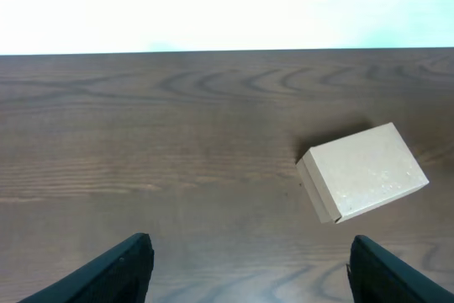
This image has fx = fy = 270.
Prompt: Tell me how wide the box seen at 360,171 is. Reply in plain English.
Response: Looks like 0.142 metres.

